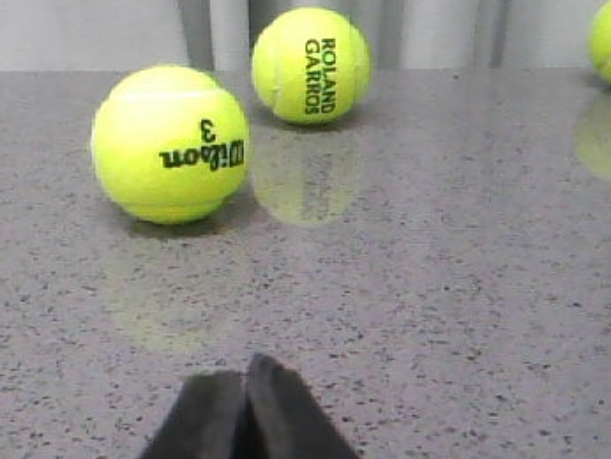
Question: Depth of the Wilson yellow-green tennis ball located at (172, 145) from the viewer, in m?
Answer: Around 0.343 m.

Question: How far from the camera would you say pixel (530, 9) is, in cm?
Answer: Around 66.0 cm.

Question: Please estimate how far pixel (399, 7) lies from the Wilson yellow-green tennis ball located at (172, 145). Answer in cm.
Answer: Around 35.2 cm.

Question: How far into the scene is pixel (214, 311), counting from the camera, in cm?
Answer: Around 31.1 cm.

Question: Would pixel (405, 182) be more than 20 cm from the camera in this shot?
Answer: Yes.

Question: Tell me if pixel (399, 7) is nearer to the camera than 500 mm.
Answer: No.

